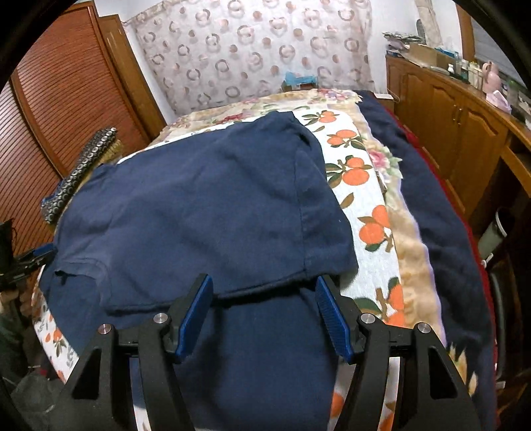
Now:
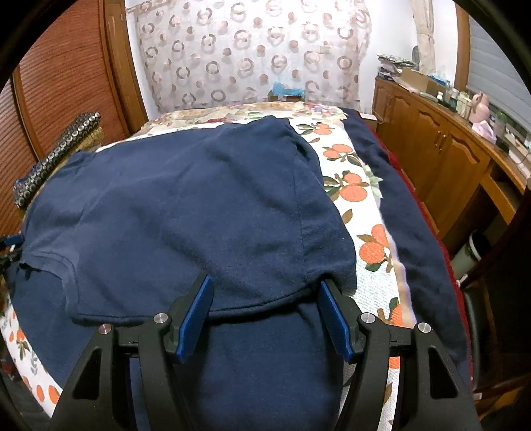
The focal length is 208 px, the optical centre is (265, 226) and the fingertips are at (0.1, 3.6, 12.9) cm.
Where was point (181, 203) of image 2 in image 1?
[196, 202]
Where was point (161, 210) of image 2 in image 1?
[180, 209]
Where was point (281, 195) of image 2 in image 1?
[283, 185]
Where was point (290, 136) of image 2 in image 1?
[293, 128]
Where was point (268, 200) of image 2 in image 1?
[271, 191]
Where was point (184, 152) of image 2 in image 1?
[198, 155]
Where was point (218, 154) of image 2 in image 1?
[227, 154]
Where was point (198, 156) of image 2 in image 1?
[210, 157]
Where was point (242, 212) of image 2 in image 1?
[249, 204]
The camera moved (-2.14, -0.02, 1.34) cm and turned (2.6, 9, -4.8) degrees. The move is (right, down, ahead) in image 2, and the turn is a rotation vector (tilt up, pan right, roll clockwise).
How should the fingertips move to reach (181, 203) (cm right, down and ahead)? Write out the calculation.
Match in image 1: (196, 202)
Lens distortion: too large to triangulate
Depth by eye ≈ 14.5 cm
Right of the camera ≈ -6.3 cm
Down from the camera ≈ -1.7 cm
Offset = (right, down, depth) - fingertips = (-6.3, -1.7, 14.5) - (0.1, 3.6, 12.9) = (-6.4, -5.3, 1.6) cm
If I closed now, would that point be between the fingertips? no
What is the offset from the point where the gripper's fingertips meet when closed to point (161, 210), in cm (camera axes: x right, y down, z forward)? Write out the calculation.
Match in image 1: (180, 209)
Lens distortion: too large to triangulate
Depth by eye ≈ 14.3 cm
Right of the camera ≈ -7.8 cm
Down from the camera ≈ -1.2 cm
Offset = (right, down, depth) - fingertips = (-7.8, -1.2, 14.3) - (0.1, 3.6, 12.9) = (-7.9, -4.8, 1.4) cm
If I closed now, would that point be between the fingertips? no
